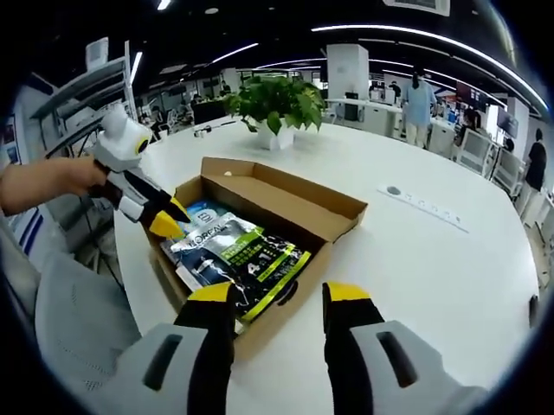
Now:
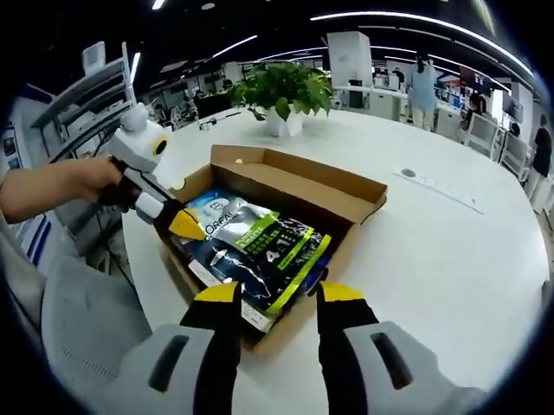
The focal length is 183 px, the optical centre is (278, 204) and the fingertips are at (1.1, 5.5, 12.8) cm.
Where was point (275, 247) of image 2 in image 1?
[257, 260]
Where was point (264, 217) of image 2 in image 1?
[250, 232]
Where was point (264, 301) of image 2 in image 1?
[241, 308]
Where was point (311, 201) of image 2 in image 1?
[289, 219]
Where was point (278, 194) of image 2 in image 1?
[260, 210]
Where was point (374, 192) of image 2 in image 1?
[354, 209]
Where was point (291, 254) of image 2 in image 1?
[270, 268]
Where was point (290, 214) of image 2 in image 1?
[274, 231]
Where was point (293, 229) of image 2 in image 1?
[275, 245]
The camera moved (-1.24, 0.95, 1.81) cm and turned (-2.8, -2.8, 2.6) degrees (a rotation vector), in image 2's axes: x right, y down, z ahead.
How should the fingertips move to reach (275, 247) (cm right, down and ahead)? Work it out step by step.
Match in image 1: (257, 260)
Lens distortion: small
With the camera's turn undone = (257, 260) rotated by (2.8, 2.8, -2.6) degrees = (269, 251)
Disparity in x = 269 - 275 = -6 px, too small to triangulate
Estimated depth: about 19.5 cm
Right of the camera = (x - centre x) * depth / focal length = (275 - 278) * 19.5 / 183 = -0.3 cm
Down from the camera = (y - centre y) * depth / focal length = (247 - 204) * 19.5 / 183 = 4.6 cm
From the fingertips = (right, down, depth) - fingertips = (-0.3, 4.6, 19.5) - (1.1, 5.5, 12.8) = (-1.4, -0.9, 6.7) cm
If I closed now, would that point be between the fingertips? no
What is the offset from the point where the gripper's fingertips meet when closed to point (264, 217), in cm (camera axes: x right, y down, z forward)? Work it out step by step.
Match in image 1: (250, 232)
Lens distortion: small
With the camera's turn undone = (250, 232) rotated by (2.8, 2.8, -2.6) degrees = (260, 224)
Disparity in y = 224 - 217 = 7 px, too small to triangulate
Estimated depth: about 23.9 cm
Right of the camera = (x - centre x) * depth / focal length = (264 - 278) * 23.9 / 183 = -1.8 cm
Down from the camera = (y - centre y) * depth / focal length = (217 - 204) * 23.9 / 183 = 1.7 cm
From the fingertips = (right, down, depth) - fingertips = (-1.8, 1.7, 23.9) - (1.1, 5.5, 12.8) = (-2.9, -3.8, 11.1) cm
If I closed now, would that point be between the fingertips? no
